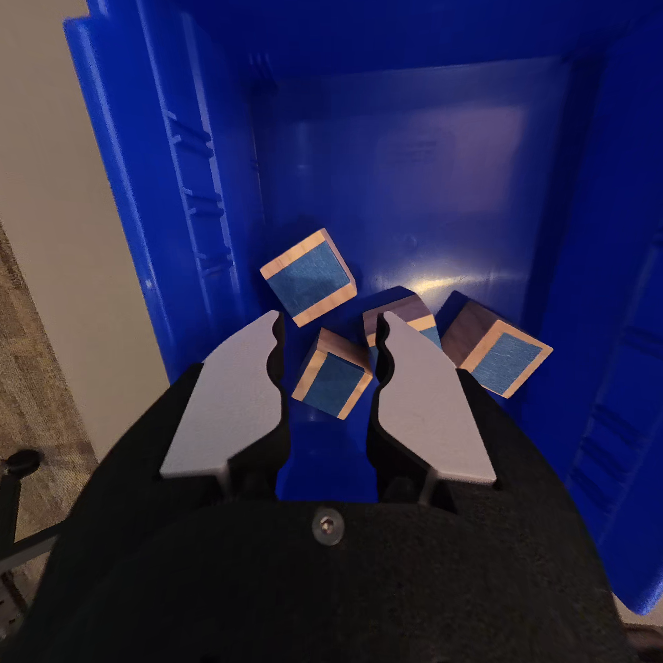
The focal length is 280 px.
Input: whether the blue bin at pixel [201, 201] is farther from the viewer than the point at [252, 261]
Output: Nope.
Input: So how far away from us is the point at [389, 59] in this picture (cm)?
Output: About 13.8 cm.
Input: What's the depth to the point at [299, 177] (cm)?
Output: About 16.6 cm.
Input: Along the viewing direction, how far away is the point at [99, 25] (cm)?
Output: About 7.2 cm.
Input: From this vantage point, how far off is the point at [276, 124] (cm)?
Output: About 15.7 cm.
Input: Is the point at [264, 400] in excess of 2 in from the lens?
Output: Yep.
